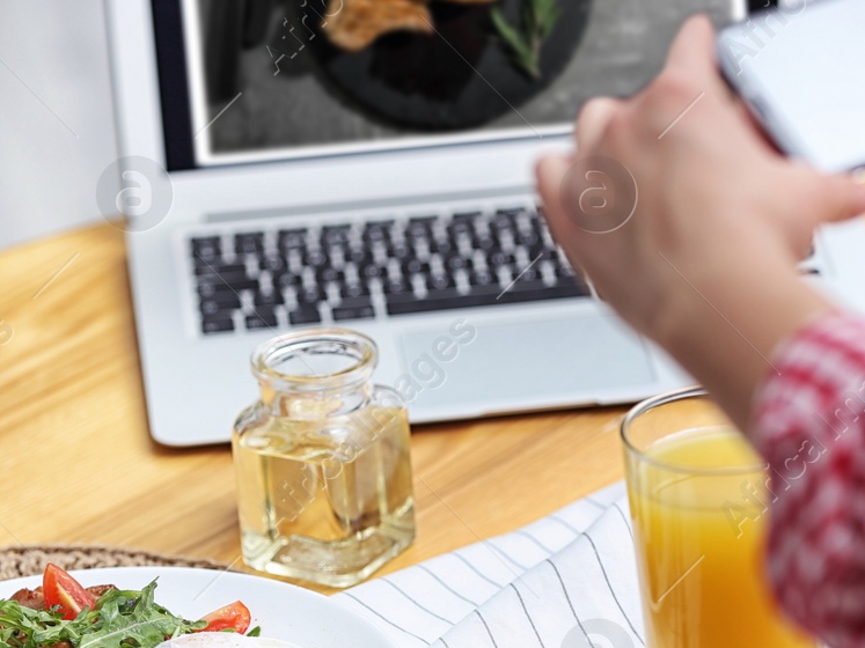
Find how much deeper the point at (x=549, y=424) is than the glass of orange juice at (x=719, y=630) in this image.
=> 1.1 feet
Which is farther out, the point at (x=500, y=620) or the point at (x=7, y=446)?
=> the point at (x=7, y=446)
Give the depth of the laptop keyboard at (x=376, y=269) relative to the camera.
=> 4.6 feet
